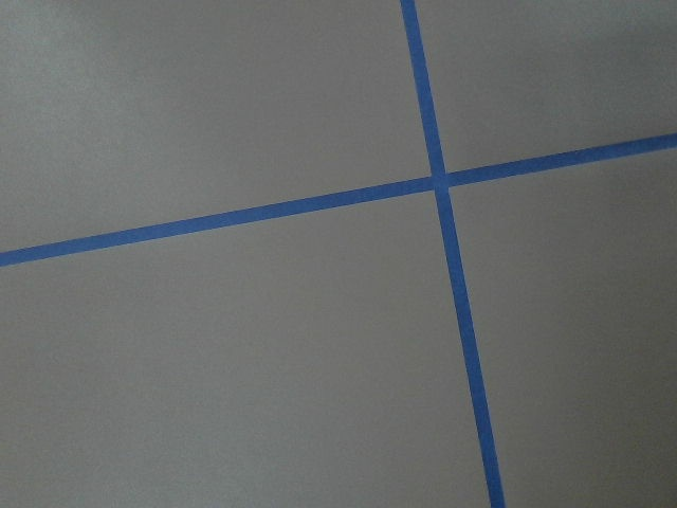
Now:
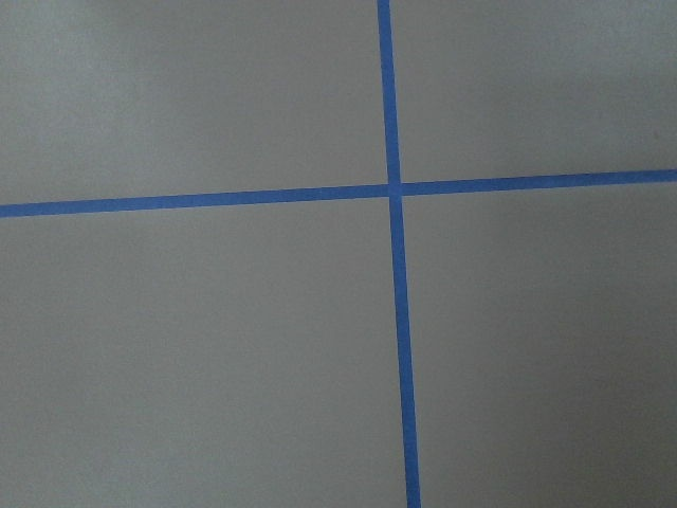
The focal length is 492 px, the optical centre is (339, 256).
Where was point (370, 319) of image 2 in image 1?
[430, 326]
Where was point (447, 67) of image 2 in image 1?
[483, 36]
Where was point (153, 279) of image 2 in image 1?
[189, 311]
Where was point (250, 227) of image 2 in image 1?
[286, 241]
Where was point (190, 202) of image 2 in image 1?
[218, 222]
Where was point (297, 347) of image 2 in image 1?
[354, 366]
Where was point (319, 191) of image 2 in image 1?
[357, 192]
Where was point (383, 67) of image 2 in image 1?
[410, 45]
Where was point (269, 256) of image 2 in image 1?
[310, 271]
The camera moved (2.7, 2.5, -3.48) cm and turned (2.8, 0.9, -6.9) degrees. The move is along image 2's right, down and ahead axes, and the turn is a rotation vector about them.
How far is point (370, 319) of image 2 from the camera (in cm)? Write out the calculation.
Match in image 1: (430, 326)
Lens distortion: small
Without the rotation = (430, 326) rotated by (-2.8, -0.9, 6.9) degrees = (412, 361)
Parallax in x = 412 - 370 = 42 px
Pixels from centre = 412 - 339 = 73 px
Depth = (focal length · move right - pixels from centre · move ahead) / parallax = (492 · 2.7 - 73 · (-3.48)) / 42 = (1328.4 - (-254.04)) / 42 = 1582.44 / 42 = 37.7 cm
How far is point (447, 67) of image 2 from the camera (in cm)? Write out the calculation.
Match in image 1: (483, 36)
Lens distortion: small
Without the rotation = (483, 36) rotated by (-2.8, -0.9, 6.9) degrees = (495, 83)
Parallax in x = 495 - 447 = 48 px
Pixels from centre = 495 - 339 = 156 px
Depth = (focal length · move right - pixels from centre · move ahead) / parallax = (492 · 2.7 - 156 · (-3.48)) / 48 = (1328.4 - (-542.88)) / 48 = 1871.28 / 48 = 39.0 cm
